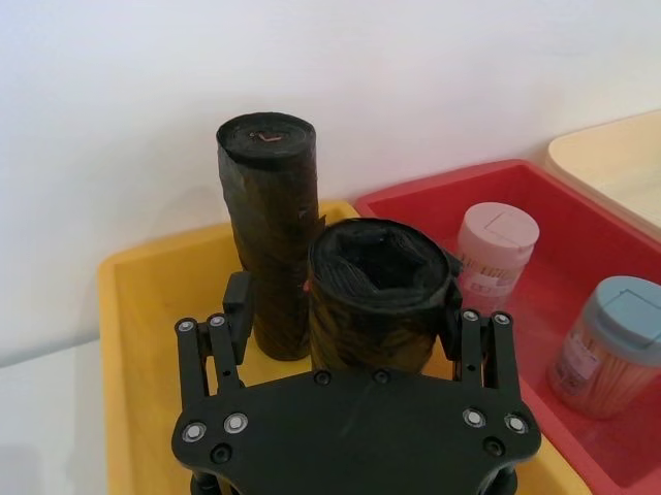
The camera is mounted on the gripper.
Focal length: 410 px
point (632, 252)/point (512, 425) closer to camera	Point (512, 425).
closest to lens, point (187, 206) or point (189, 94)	Point (189, 94).
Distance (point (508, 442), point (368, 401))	1.5 in.
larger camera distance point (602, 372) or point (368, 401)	Point (602, 372).
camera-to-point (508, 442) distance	4.0 in.
